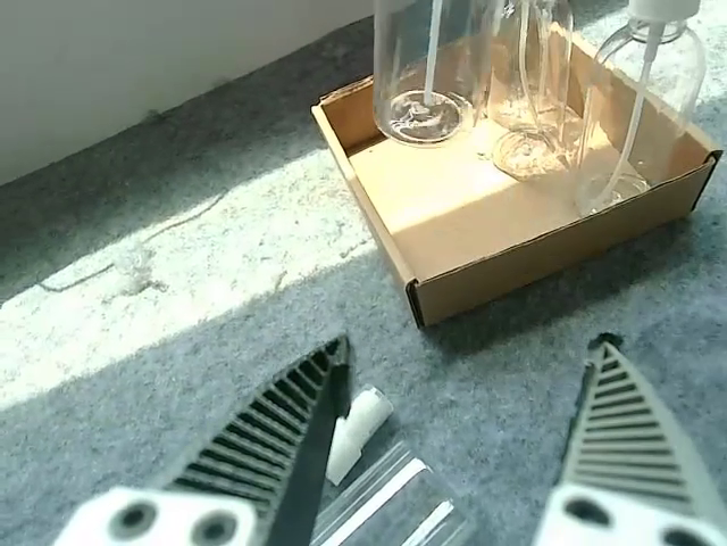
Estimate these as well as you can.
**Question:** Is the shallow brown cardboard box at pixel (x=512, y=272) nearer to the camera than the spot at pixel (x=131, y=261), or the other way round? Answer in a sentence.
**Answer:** Comparing how far the spot at pixel (x=131, y=261) and the shallow brown cardboard box at pixel (x=512, y=272) are from the camera, the nearer is the shallow brown cardboard box at pixel (x=512, y=272).

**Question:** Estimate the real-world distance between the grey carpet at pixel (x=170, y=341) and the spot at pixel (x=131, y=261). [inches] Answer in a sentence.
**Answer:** The distance separating the grey carpet at pixel (x=170, y=341) and the spot at pixel (x=131, y=261) is roughly 3.0 inches.

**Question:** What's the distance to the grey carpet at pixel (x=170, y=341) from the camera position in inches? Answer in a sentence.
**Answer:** The depth at the grey carpet at pixel (x=170, y=341) is 11.4 inches.

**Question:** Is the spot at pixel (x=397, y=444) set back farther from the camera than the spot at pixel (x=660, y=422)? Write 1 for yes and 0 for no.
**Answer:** 1

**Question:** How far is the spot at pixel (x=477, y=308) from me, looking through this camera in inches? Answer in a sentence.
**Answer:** The spot at pixel (x=477, y=308) has a depth from the camera of 10.0 inches.

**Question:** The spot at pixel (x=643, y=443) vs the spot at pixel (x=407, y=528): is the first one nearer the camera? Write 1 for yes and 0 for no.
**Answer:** 1

